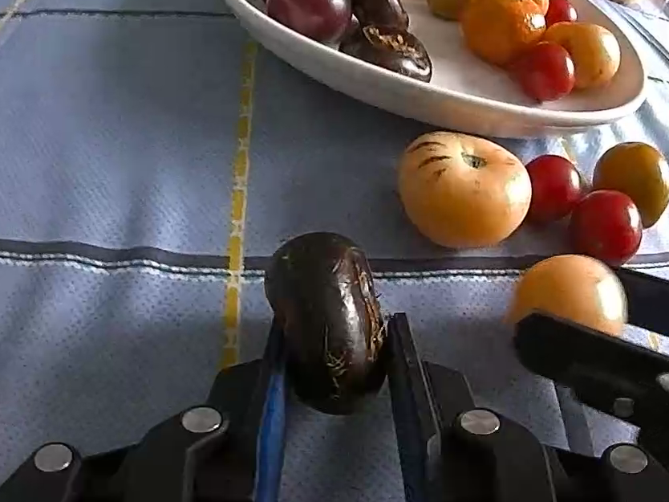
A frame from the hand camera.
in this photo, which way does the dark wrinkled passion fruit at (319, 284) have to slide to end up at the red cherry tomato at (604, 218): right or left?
Right
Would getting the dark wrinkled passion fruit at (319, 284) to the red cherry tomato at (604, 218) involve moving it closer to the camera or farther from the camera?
Farther
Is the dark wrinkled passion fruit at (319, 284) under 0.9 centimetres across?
No
